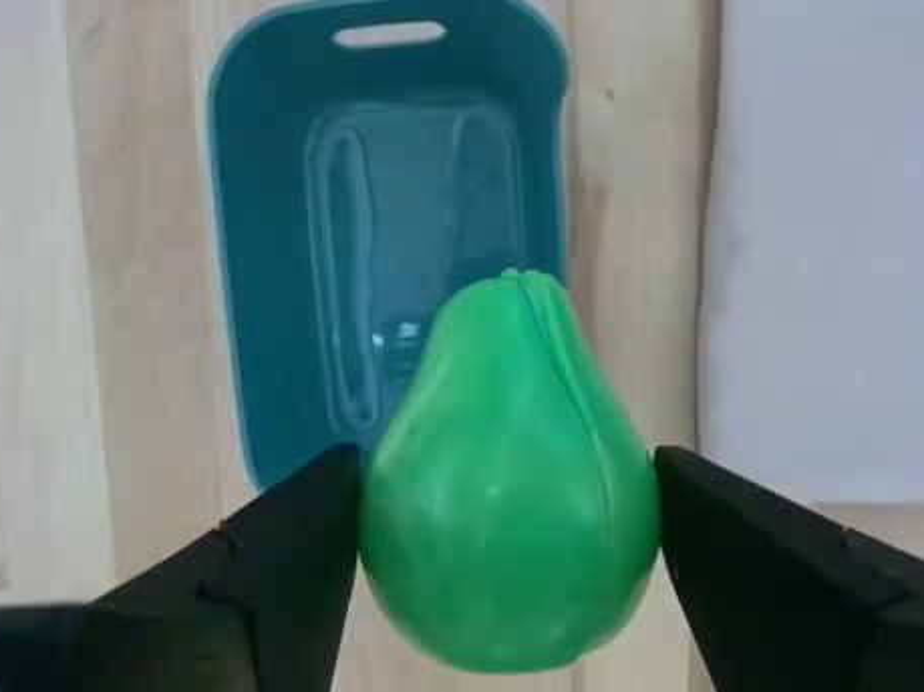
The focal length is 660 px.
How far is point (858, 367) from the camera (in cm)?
23.0
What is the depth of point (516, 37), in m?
0.190
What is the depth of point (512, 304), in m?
0.101
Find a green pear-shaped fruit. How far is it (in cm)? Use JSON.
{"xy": [508, 526], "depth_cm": 8.9}
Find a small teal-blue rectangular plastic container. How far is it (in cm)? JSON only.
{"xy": [387, 139], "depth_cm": 23.7}
